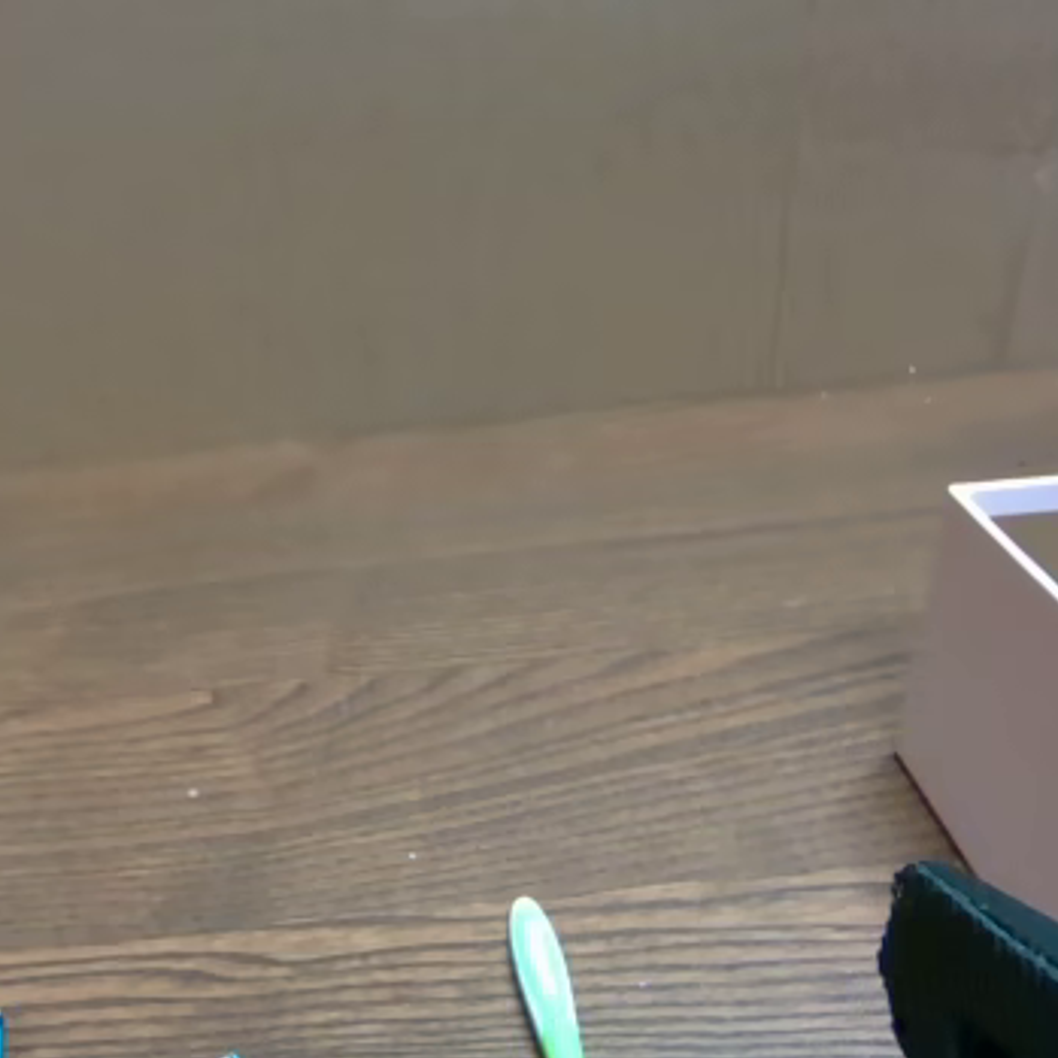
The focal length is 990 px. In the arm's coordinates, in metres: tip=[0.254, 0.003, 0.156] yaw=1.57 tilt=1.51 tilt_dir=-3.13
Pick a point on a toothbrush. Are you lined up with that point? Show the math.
Toothbrush: at (535, 938)
Where the gripper would land if it went straight down: below the image
Error right in the image ≈ 0.022 m
Error up in the image ≈ 0.124 m
Image right, in the arm's axes = (cos(yaw), sin(yaw)) = (cos(1.57), sin(1.57)) = (0.001, 1.000)
Image up, in the arm's axes = (-sin(yaw), cos(yaw)) = (-1.000, 0.001)
Move = error right × image right + error up × image up = 0.022 × (0.001, 1.000) + 0.124 × (-1.000, 0.001) = (-0.124, 0.022) m
New position = tip + move = (0.254, 0.003) + (-0.124, 0.022) = (0.130, 0.025) m
Distance to move = √((-0.124)² + 0.022²) = 0.126 m
Lined up (within 0.02 m)? 0.126 ≥ 0.02, so no
